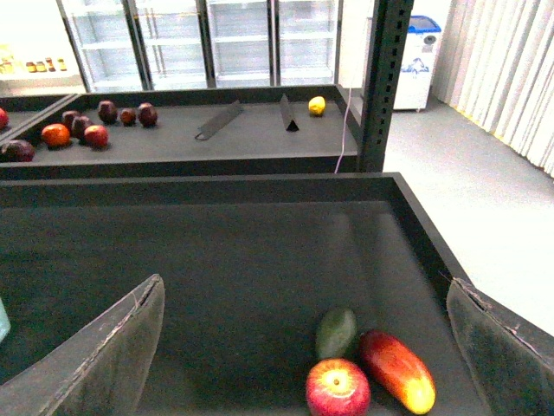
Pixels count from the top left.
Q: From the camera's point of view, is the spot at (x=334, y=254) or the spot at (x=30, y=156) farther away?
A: the spot at (x=30, y=156)
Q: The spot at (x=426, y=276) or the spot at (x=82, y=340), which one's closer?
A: the spot at (x=82, y=340)
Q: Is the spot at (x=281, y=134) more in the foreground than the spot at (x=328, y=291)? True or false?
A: false
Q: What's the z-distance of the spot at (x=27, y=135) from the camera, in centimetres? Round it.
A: 120 cm
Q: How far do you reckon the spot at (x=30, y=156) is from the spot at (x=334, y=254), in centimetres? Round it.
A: 102 cm
